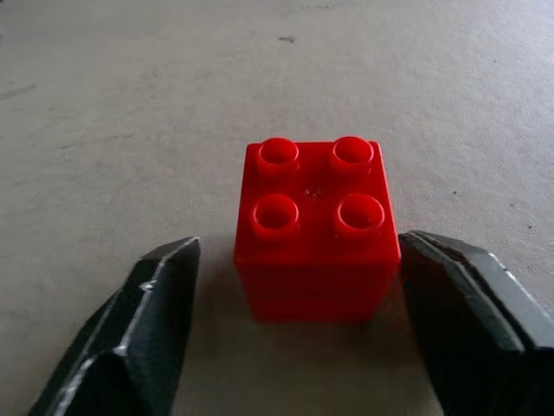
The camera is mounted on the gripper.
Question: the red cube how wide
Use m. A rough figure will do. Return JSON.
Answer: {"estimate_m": 0.03}

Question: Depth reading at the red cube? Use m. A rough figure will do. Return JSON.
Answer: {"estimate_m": 0.07}

